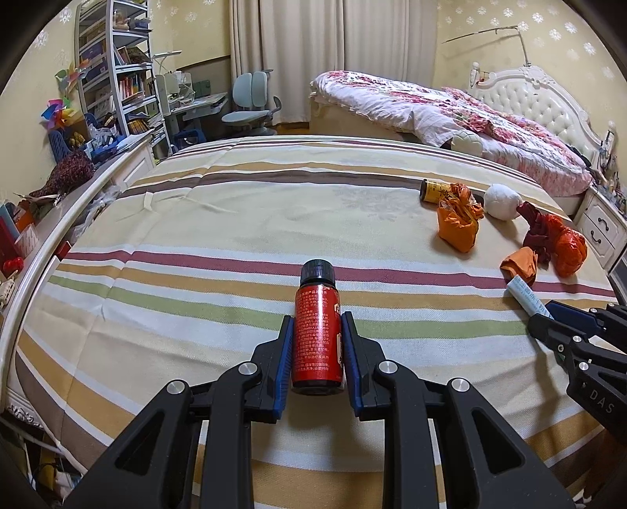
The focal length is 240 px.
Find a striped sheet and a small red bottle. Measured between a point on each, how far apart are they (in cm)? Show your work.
Striped sheet: pixel (196, 235), depth ≈ 19.3 cm
Small red bottle: pixel (316, 333), depth ≈ 10.0 cm
Difference across the image ≈ 12.0 cm
Depth difference = 19.3 − 10.0 = 9.3 cm
Distance = √(difference across the image² + depth difference²) = √(12.0² + 9.3²) = 15.2 cm
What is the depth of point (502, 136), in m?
0.583
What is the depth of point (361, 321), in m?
0.135
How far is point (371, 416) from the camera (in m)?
0.062
